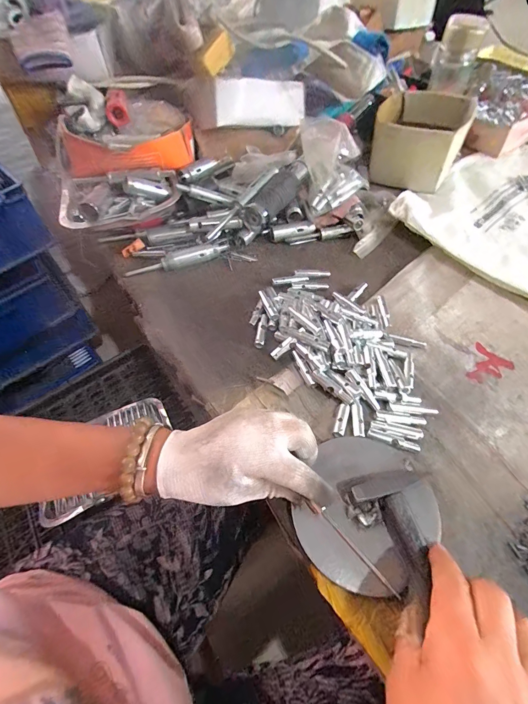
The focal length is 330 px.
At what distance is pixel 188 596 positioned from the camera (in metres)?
0.413

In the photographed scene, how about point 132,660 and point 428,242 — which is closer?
point 132,660

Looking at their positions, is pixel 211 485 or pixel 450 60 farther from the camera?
pixel 450 60

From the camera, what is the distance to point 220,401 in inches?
14.52

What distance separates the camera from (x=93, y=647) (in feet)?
0.967

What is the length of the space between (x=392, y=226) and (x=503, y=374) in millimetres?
299

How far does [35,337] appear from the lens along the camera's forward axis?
0.842 meters

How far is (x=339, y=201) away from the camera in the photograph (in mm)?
525

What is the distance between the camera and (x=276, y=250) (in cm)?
52.3

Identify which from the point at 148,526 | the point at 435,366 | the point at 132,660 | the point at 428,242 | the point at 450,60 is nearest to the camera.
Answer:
the point at 132,660

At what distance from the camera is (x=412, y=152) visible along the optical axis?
0.555 metres

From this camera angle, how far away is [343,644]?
1.301 feet

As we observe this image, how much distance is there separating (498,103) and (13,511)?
1.309 metres

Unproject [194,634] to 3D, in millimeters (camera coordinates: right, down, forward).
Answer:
(-87, 356, 416)

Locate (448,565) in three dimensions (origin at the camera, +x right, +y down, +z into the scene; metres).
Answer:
(0.129, 0.149, 0.231)

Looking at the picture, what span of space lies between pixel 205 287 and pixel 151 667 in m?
0.417

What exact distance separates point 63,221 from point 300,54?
1.488 ft

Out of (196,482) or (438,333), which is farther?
(438,333)

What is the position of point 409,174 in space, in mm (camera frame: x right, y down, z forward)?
(257, -313, 585)

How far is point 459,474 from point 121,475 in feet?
1.029

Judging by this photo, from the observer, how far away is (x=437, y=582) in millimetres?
222

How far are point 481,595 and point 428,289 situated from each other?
1.188ft

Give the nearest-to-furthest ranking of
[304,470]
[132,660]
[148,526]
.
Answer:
[304,470]
[132,660]
[148,526]
